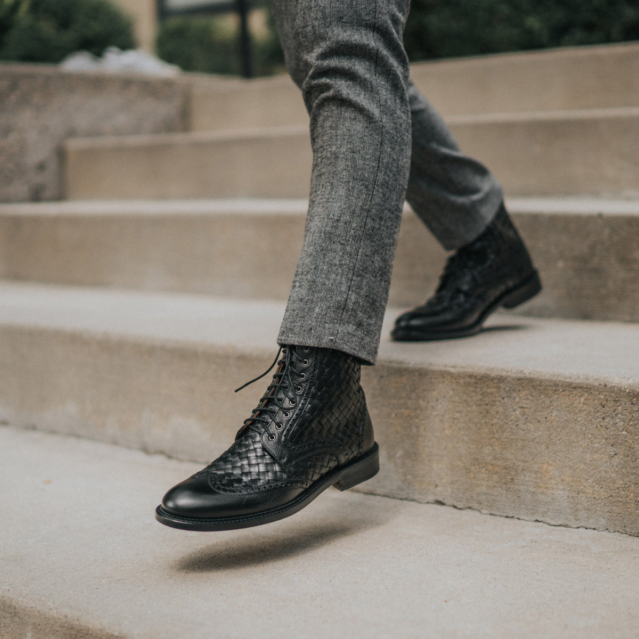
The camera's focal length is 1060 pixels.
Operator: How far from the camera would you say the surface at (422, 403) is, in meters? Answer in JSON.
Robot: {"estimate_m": 1.45}
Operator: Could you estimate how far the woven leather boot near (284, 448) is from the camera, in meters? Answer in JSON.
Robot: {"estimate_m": 1.27}
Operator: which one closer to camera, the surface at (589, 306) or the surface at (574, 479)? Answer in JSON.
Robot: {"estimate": "surface at (574, 479)"}
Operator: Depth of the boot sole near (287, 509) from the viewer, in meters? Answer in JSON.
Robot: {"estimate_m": 1.27}
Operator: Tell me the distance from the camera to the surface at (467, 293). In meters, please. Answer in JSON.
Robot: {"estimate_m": 1.59}
